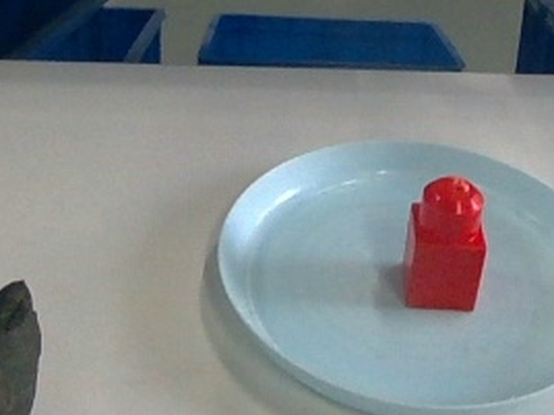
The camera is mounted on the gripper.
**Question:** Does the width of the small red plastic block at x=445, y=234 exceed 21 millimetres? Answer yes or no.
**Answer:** Yes.

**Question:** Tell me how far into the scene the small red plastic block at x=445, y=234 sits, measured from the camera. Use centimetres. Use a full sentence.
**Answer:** In this image, the depth of the small red plastic block at x=445, y=234 is roughly 35 centimetres.

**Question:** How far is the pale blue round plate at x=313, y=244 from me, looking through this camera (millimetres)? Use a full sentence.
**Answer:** From the viewpoint of this photo, the pale blue round plate at x=313, y=244 is 402 millimetres away.

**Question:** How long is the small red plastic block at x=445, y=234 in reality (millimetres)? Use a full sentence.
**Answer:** End to end, the small red plastic block at x=445, y=234 spans about 59 millimetres.

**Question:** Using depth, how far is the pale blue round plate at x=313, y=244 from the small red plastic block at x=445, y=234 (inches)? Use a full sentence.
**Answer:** The pale blue round plate at x=313, y=244 and the small red plastic block at x=445, y=234 sit about 3 inches from each other.

